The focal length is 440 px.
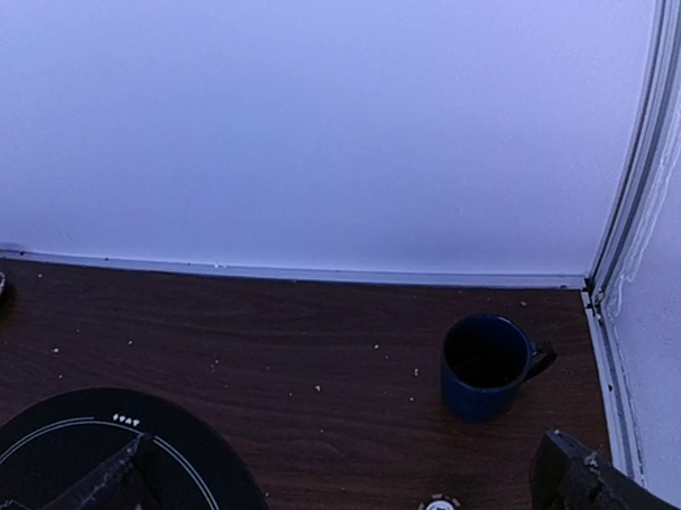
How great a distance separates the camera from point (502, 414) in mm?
427

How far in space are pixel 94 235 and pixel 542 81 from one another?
69.7 cm

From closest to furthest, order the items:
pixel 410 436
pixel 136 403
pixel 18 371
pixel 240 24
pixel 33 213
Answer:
1. pixel 240 24
2. pixel 410 436
3. pixel 136 403
4. pixel 18 371
5. pixel 33 213

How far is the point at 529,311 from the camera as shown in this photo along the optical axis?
1.724ft

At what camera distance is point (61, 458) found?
43.6 centimetres

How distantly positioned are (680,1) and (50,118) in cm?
78.3

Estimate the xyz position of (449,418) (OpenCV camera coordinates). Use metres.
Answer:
(0.115, 0.174, 0.441)

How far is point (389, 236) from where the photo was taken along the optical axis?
0.559m

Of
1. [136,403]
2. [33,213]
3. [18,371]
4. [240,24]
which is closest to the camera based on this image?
[240,24]

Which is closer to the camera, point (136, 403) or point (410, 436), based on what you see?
point (410, 436)

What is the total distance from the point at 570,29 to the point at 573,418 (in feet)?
1.304

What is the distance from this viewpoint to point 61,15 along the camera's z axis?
41.0 cm

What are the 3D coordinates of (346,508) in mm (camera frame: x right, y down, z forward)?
(5, 248, 386)

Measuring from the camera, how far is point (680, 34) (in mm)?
301

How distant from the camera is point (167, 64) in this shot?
44.3cm

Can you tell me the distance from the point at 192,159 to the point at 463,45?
351mm

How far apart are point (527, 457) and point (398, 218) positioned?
0.314 meters

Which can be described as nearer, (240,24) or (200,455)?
(240,24)

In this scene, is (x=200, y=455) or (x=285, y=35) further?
(x=200, y=455)

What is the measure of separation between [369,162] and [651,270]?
35.8cm

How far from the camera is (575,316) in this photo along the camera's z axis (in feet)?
1.660

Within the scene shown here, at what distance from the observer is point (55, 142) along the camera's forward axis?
550mm

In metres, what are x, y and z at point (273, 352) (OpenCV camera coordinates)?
(-0.083, 0.121, 0.533)
